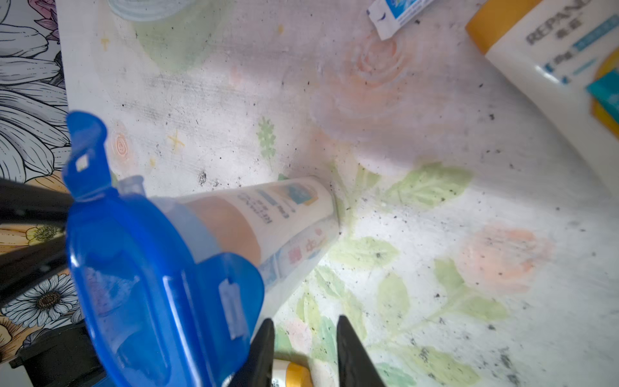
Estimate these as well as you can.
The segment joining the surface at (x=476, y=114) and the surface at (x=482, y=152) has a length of 0.02 m.
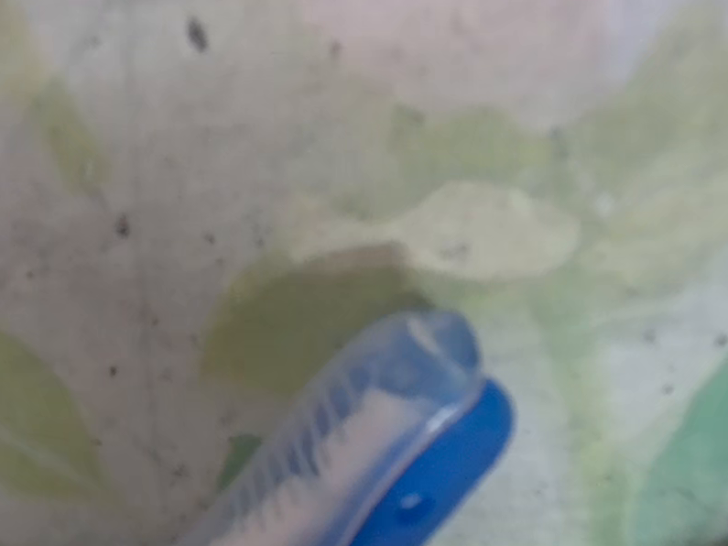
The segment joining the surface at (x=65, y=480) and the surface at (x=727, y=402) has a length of 0.08 m.
